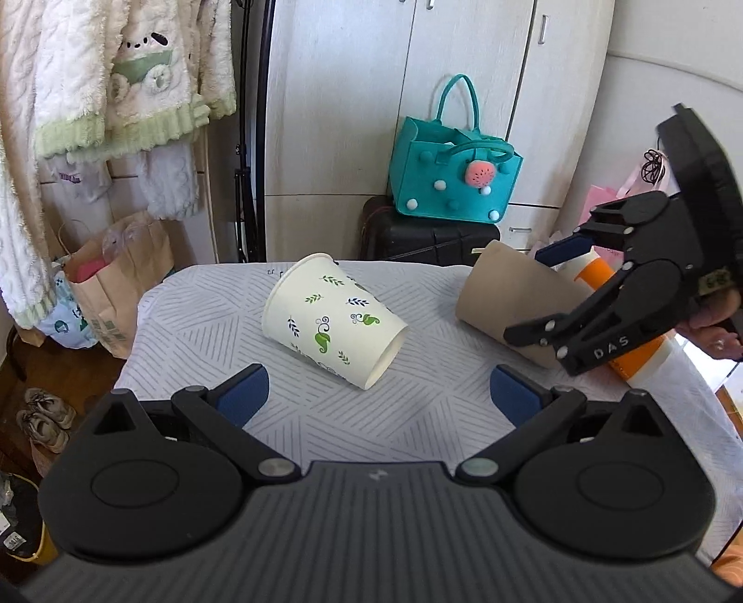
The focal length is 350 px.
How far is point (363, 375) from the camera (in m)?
0.202
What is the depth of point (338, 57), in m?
0.686
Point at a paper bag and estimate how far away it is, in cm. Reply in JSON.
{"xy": [111, 288], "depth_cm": 63.4}
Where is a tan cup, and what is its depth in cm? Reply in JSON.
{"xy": [505, 297], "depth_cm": 24.8}
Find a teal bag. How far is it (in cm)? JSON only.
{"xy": [452, 181], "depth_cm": 75.1}
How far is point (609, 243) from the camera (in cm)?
21.4
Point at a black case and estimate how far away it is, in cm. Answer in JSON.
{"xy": [427, 236], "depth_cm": 80.9}
